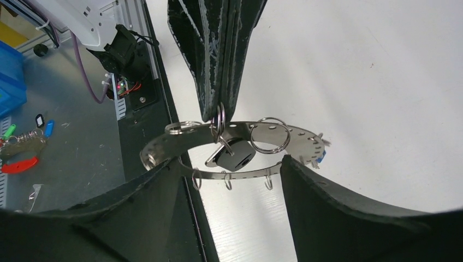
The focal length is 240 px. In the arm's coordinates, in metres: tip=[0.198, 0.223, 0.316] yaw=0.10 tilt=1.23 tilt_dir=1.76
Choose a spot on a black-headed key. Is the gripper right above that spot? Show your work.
Black-headed key: at (233, 155)
Spot straight below the gripper: (229, 161)
Error right in the picture ≈ 0.004 m
Error up in the picture ≈ 0.002 m
Picture right, in the arm's axes = (cos(yaw), sin(yaw)) = (cos(0.10), sin(0.10)) = (0.995, 0.100)
Picture up, in the arm's axes = (-sin(yaw), cos(yaw)) = (-0.100, 0.995)
Move = error right × picture right + error up × picture up = 0.004 × (0.995, 0.100) + 0.002 × (-0.100, 0.995) = (0.004, 0.002) m
New position = tip + move = (0.198, 0.223) + (0.004, 0.002) = (0.202, 0.225) m
Length of the move = √(0.004² + 0.002²) = 0.004 m
Lined up (within 0.02 m)? 0.004 < 0.02, so yes
